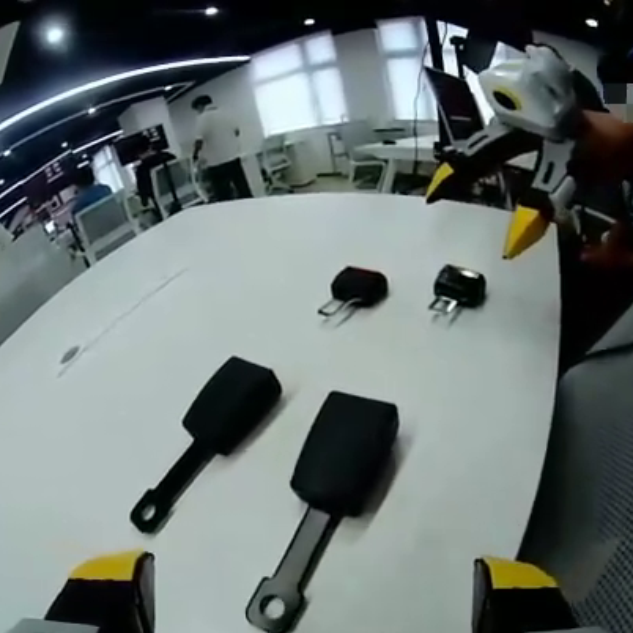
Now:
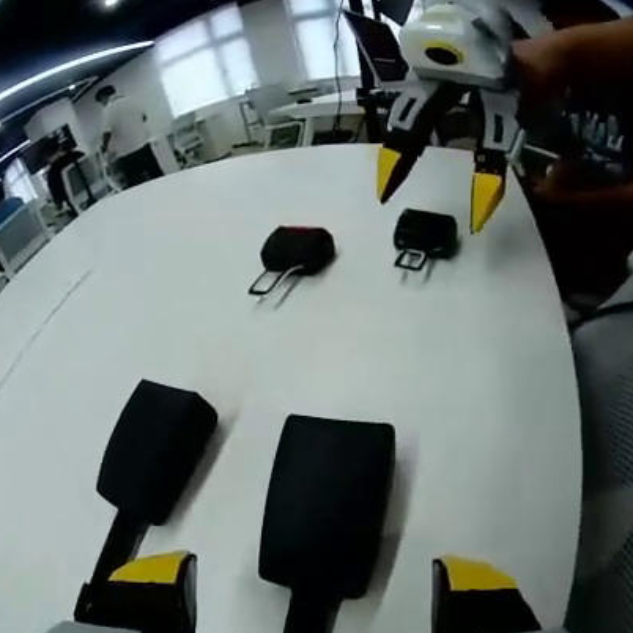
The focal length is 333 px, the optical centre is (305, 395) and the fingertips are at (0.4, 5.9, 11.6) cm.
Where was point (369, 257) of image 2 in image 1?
[412, 299]
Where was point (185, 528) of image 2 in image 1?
[242, 459]
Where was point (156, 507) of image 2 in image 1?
[225, 442]
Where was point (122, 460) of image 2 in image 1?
[209, 404]
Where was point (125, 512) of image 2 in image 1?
[200, 441]
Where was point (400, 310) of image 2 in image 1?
[428, 343]
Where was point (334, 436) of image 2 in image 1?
[358, 408]
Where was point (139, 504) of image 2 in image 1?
[215, 435]
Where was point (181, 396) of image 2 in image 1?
[261, 371]
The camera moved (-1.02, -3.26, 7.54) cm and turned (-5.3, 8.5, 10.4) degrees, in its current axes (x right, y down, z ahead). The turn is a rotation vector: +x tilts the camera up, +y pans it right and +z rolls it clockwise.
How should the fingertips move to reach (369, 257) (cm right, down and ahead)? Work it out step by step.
In image 1: (412, 299)
Lens distortion: too large to triangulate
Estimated depth ~ 24.6 cm
Right of the camera ~ 5.1 cm
Down from the camera ~ -11.0 cm
Offset = (right, down, depth) - fingertips = (5.1, -11.0, 24.6) - (0.4, 5.9, 11.6) = (4.7, -16.9, 13.0) cm
Between the fingers? no
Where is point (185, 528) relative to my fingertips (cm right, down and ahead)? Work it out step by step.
In image 1: (242, 459)
Lens distortion: too large to triangulate
Estimated depth ~ 15.1 cm
Right of the camera ~ -6.1 cm
Down from the camera ~ 6.7 cm
Offset = (right, down, depth) - fingertips = (-6.1, 6.7, 15.1) - (0.4, 5.9, 11.6) = (-6.5, 0.8, 3.5) cm
Between the fingers? no
